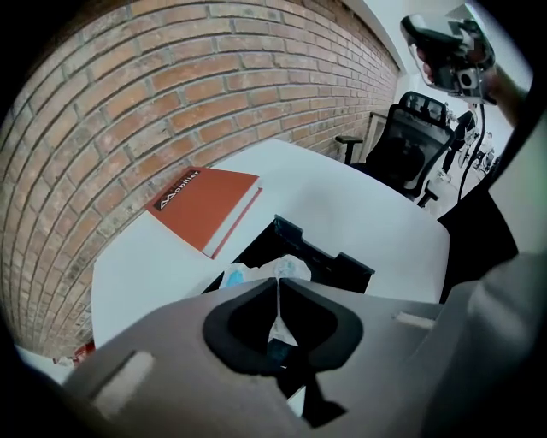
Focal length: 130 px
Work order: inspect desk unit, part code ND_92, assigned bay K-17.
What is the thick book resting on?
The book is lying on the white table.
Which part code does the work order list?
The work order lists part code ND_92.
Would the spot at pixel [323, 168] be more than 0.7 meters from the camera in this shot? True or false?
false
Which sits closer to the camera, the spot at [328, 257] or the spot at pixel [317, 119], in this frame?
the spot at [328, 257]
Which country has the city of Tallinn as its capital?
Estonia
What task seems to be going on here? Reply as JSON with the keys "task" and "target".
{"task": "using the gripper to handle something at a black container", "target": "a crumpled whitish item with blue parts"}
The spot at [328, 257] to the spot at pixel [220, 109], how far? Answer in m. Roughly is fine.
0.44 meters
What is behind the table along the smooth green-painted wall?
The wall is bare brick, not smooth green paint.
